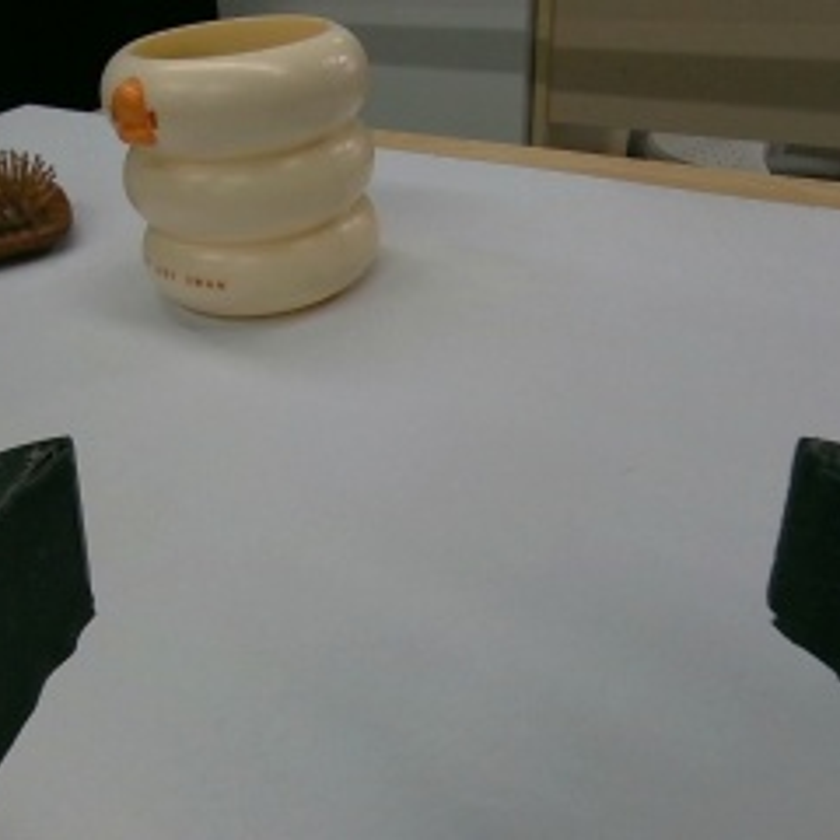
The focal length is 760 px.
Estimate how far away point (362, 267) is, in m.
0.322
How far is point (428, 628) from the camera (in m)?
0.184
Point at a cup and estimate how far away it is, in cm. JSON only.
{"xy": [232, 96], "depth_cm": 25.8}
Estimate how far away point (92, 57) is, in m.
1.533
